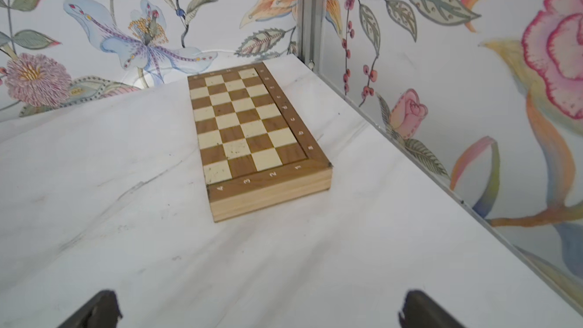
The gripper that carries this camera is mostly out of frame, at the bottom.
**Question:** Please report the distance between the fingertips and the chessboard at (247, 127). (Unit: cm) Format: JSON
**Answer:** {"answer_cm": 26.1}

